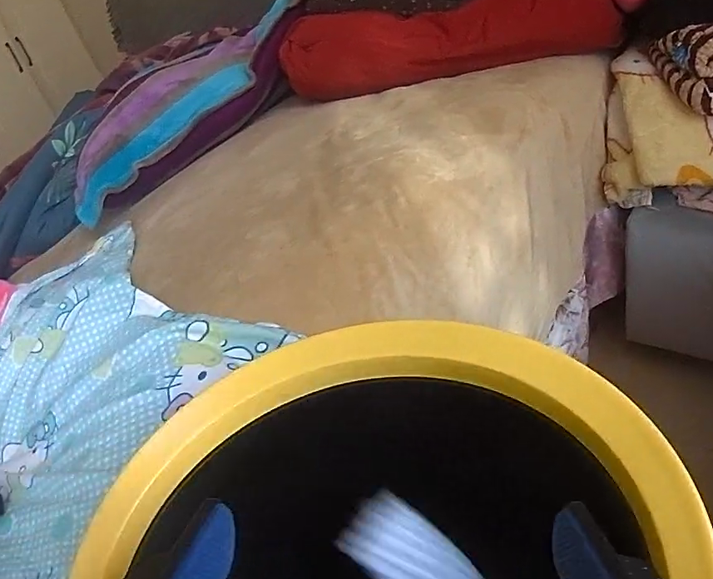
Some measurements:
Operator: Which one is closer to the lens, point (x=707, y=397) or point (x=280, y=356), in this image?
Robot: point (x=280, y=356)
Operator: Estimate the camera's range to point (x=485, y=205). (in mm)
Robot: 464 millimetres
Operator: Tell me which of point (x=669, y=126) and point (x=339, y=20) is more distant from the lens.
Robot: point (x=339, y=20)
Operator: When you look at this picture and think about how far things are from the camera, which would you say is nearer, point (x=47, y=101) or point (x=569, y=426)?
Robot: point (x=569, y=426)
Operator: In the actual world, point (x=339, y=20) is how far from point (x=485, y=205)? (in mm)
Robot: 424 millimetres
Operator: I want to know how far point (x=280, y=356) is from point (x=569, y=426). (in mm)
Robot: 144 millimetres
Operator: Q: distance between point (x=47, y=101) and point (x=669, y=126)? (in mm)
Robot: 3096 millimetres
